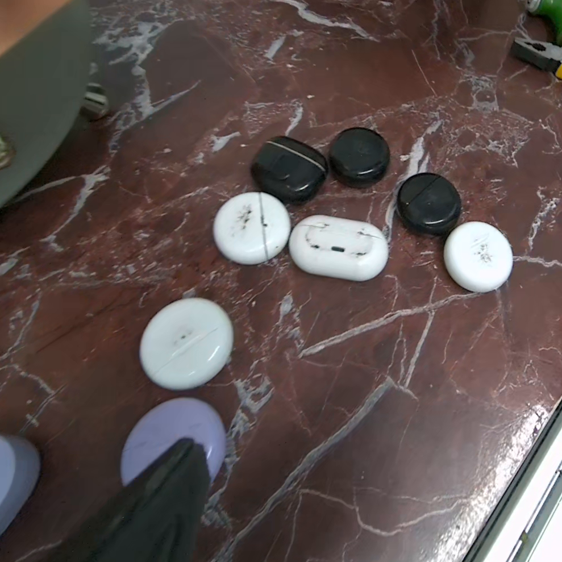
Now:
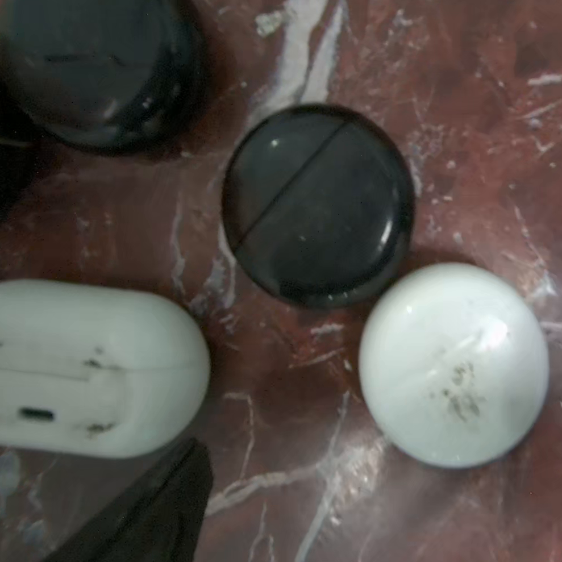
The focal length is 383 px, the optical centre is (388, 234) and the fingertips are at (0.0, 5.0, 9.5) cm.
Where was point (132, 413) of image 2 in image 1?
[373, 250]
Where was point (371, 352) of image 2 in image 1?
[450, 244]
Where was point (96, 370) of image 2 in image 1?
[361, 235]
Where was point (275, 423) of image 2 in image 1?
[406, 288]
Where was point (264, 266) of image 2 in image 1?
[415, 214]
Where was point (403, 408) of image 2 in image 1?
[464, 258]
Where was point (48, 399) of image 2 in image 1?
[343, 244]
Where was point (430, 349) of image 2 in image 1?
[472, 240]
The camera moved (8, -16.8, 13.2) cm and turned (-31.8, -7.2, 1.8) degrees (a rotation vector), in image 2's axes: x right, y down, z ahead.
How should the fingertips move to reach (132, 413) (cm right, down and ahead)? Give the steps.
Match in image 1: (373, 250)
Lens distortion: small
Without the rotation = (373, 250) rotated by (31.8, 7.2, -1.8) degrees = (421, 17)
Disparity in y = 17 - 413 = -396 px
Pixels from centre = 17 - 234 = -217 px
Depth = (focal length · move down - pixels from centre · move ahead) / disparity = (383 · (-16.8) - (-217) · 13.2) / (-396) = (-6434.4 - (-2864.4)) / (-396) = -3570 / (-396) = 9.0 cm
Right of the camera ≈ -6.0 cm
Down from the camera ≈ 4.0 cm
Offset = (right, down, depth) - fingertips = (-6.0, 4.0, 9.0) - (0.0, 5.0, 9.5) = (-6.0, -1.0, -0.5) cm
Between the fingers? no
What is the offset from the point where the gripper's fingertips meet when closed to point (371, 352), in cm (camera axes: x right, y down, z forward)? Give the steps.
Match in image 1: (450, 244)
Lens distortion: small
Without the rotation = (450, 244) rotated by (31.8, 7.2, -1.8) degrees = (513, 3)
Disparity in y = 3 - 352 = -349 px
Pixels from centre = 3 - 234 = -231 px
Depth = (focal length · move down - pixels from centre · move ahead) / disparity = (383 · (-16.8) - (-231) · 13.2) / (-349) = (-6434.4 - (-3049.2)) / (-349) = -3385.2 / (-349) = 9.7 cm
Right of the camera ≈ -0.4 cm
Down from the camera ≈ 2.8 cm
Offset = (right, down, depth) - fingertips = (-0.4, 2.8, 9.7) - (0.0, 5.0, 9.5) = (-0.4, -2.2, 0.2) cm
Between the fingers? no
